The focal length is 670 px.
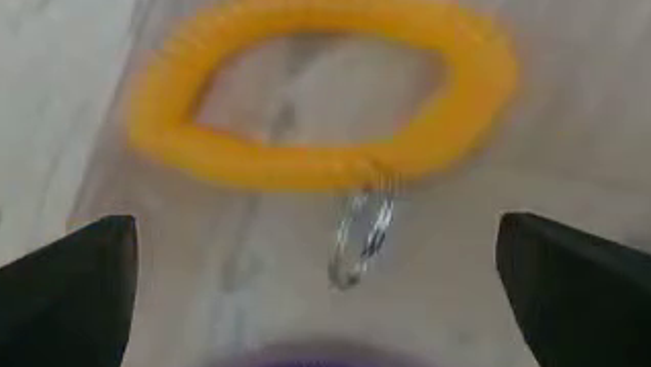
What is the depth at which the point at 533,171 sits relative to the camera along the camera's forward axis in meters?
0.117

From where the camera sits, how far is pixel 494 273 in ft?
0.389

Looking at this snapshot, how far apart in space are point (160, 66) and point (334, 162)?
3.3 cm

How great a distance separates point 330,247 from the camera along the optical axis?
116mm

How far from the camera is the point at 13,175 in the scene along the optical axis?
11.2cm

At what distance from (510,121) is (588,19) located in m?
0.021

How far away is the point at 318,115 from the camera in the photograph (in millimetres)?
113

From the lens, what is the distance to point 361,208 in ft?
0.380

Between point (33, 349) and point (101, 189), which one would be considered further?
point (101, 189)

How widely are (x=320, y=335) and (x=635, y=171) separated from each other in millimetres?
60

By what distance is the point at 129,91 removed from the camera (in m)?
0.111

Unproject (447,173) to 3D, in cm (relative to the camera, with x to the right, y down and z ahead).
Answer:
(2.0, -0.2, 11.6)

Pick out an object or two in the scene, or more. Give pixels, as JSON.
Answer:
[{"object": "yellow ring", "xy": [322, 113]}]

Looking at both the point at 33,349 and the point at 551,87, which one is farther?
the point at 551,87

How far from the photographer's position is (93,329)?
3.32 inches

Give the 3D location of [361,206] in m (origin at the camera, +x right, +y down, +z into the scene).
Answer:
(0.006, 0.004, 0.116)
